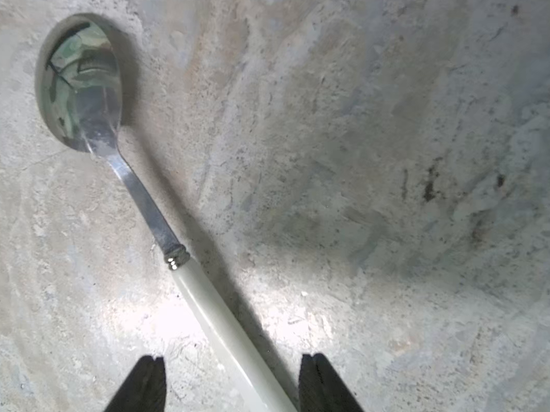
Seen from the camera, pixel (220,204) lies at a depth of 13 centimeters.
The camera depth at pixel (244,302) is 13 centimeters.
The depth of pixel (483,0) is 11 centimeters.
